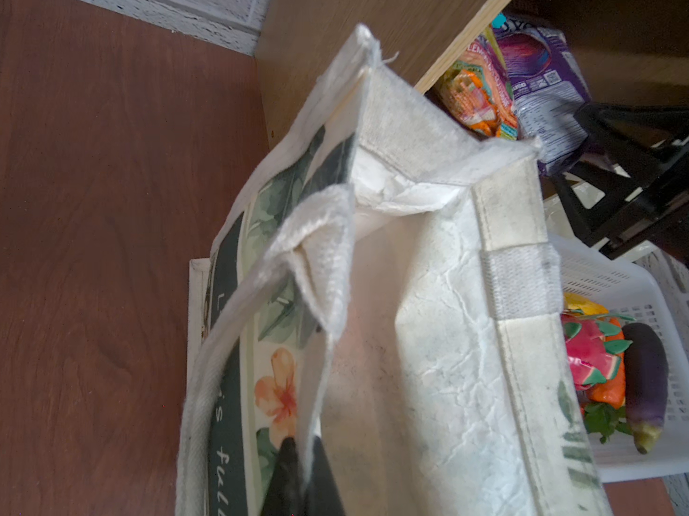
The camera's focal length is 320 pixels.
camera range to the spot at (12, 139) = 0.249 meters
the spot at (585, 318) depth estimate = 0.465 meters
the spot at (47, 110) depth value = 0.272 meters
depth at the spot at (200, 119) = 0.357 meters
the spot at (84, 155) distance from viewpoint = 0.277 meters
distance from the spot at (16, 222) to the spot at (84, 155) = 0.083 meters
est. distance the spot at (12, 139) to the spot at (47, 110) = 0.042 meters
